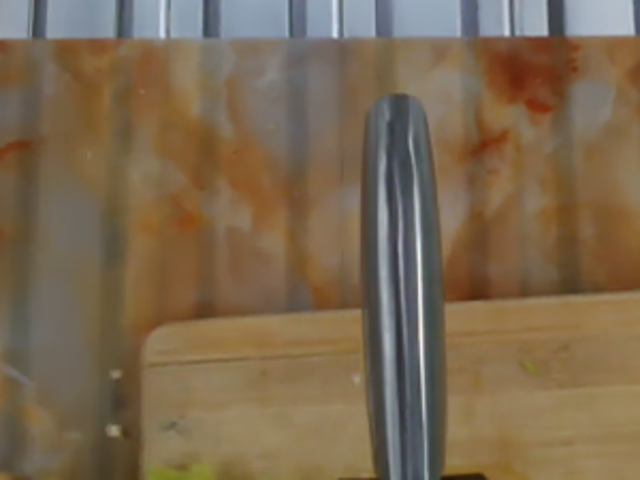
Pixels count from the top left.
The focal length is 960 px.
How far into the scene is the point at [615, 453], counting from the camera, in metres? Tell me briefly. From where the picture was taken, the point at [615, 453] is about 0.39 metres away.
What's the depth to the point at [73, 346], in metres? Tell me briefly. From where the picture was taken, the point at [73, 346] is about 0.44 metres away.
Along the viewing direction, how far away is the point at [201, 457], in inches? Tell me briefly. The point at [201, 457] lies at roughly 16 inches from the camera.
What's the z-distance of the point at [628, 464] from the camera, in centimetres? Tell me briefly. The point at [628, 464] has a depth from the camera of 38 centimetres.
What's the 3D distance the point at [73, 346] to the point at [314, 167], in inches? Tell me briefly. Straight-line distance, the point at [73, 346] to the point at [314, 167]: 5 inches.
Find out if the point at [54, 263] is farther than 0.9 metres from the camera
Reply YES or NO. NO
